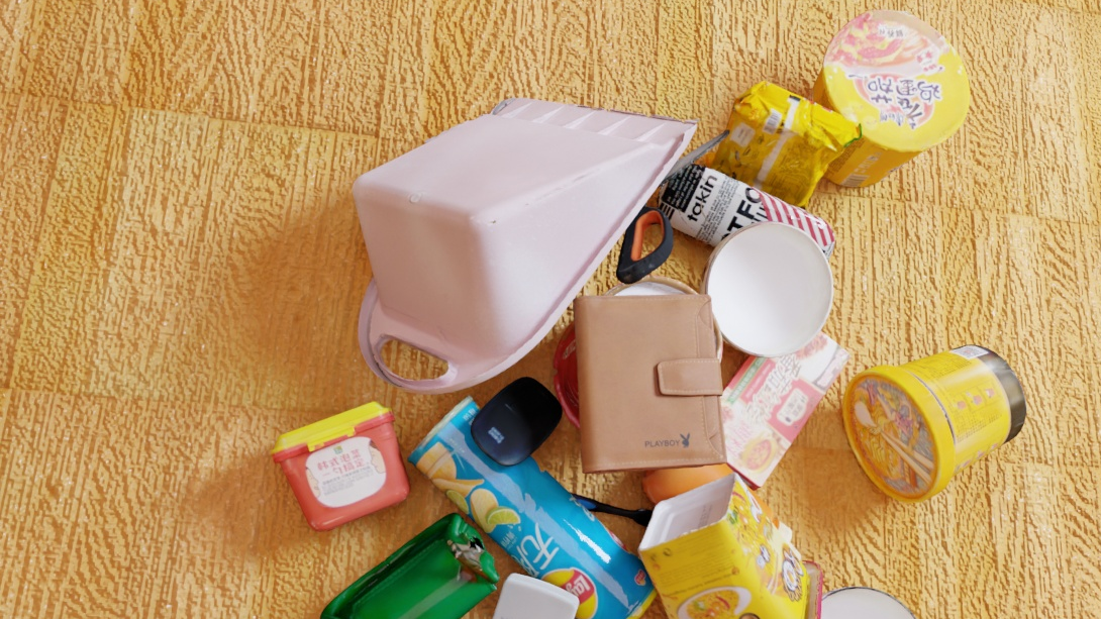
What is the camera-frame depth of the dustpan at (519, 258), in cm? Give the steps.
Opposite edges: (588, 107), (384, 381)
Real size across the line of sight: about 27.6 cm
Size in pixels = sqrt((588 - 384)^2 + (381 - 107)^2) = 342 px
Focal length: about 930 px
Depth = focal length * real size / size in pixels = 930 * 27.6 / 342 = 75.1 cm
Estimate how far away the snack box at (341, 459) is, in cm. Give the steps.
Opposite edges: (273, 460), (392, 413)
Real size across the line of sight: about 9.8 cm
Size in pixels = sqrt((392 - 273)^2 + (460 - 413)^2) = 128 px
Depth = focal length * real size / size in pixels = 930 * 9.8 / 128 = 71.2 cm
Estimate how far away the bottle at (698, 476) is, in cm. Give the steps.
Opposite edges: (642, 487), (790, 528)
Real size across the line of sight: about 12.8 cm
Size in pixels = sqrt((790 - 642)^2 + (528 - 487)^2) = 154 px
Depth = focal length * real size / size in pixels = 930 * 12.8 / 154 = 77.3 cm
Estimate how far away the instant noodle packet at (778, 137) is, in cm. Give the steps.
Opposite edges: (733, 104), (841, 154)
Real size across the line of sight: about 10.5 cm
Size in pixels = sqrt((841 - 733)^2 + (154 - 104)^2) = 119 px
Depth = focal length * real size / size in pixels = 930 * 10.5 / 119 = 82.1 cm
